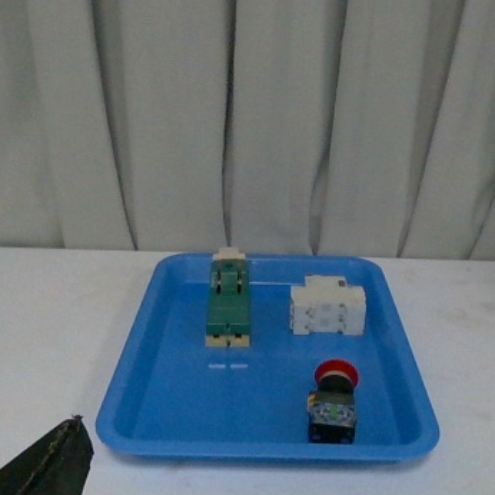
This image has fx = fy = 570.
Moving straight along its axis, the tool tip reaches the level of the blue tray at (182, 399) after 32 centimeters.
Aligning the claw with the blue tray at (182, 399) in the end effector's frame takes 8 centimeters left and 26 centimeters down.
